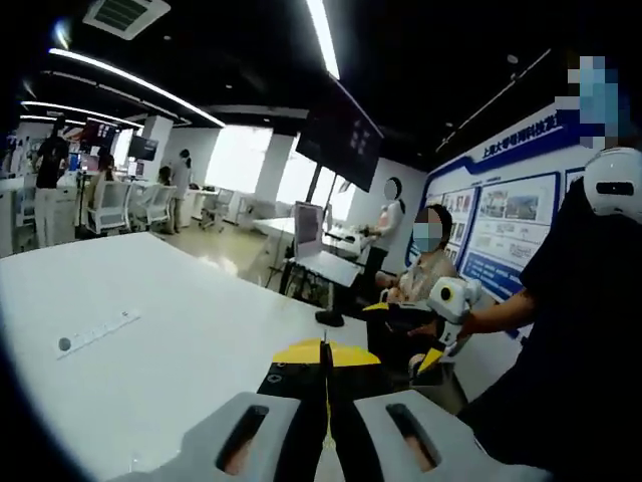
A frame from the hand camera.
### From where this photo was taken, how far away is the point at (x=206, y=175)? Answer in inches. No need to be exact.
The camera is 197 in from the point at (x=206, y=175).

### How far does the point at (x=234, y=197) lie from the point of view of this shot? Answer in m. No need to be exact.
4.99 m from the camera.

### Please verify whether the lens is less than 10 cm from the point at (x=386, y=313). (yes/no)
no

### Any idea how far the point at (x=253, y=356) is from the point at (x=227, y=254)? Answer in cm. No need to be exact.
I get 312 cm.

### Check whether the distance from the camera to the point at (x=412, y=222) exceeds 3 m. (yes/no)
yes

